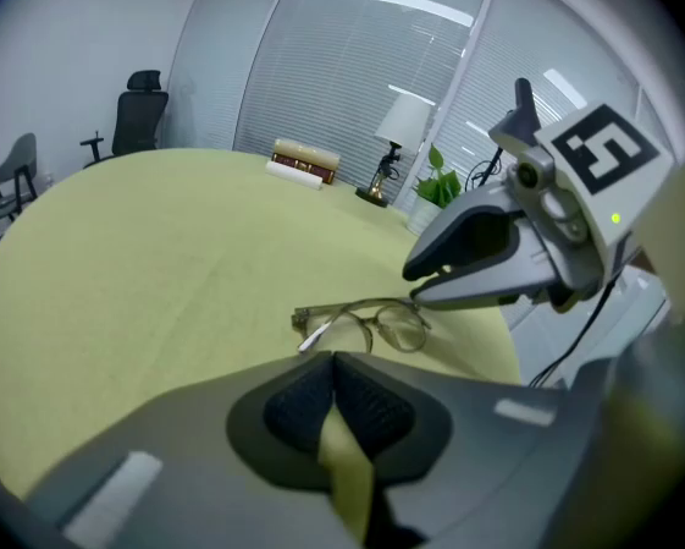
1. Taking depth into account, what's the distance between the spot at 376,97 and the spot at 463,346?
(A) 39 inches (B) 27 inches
(A)
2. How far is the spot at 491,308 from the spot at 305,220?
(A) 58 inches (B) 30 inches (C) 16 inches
(C)
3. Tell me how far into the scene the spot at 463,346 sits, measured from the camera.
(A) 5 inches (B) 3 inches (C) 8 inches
(C)
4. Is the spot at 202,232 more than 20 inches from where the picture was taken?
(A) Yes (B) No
(B)
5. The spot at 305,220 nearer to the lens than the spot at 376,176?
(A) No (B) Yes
(B)
